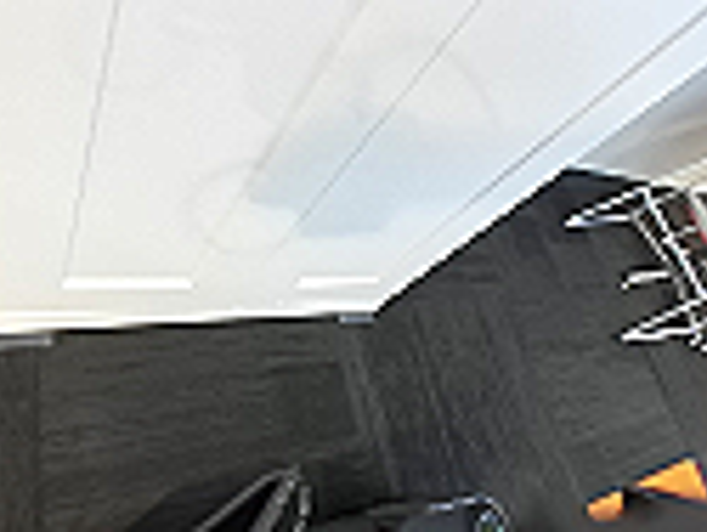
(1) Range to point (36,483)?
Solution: 77.9 cm
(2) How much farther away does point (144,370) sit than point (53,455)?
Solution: 13.3 cm
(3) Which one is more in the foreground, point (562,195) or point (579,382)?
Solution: point (579,382)
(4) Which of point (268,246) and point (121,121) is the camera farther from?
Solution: point (268,246)
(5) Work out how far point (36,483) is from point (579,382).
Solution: 139.3 cm
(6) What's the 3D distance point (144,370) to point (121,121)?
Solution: 55.1 cm
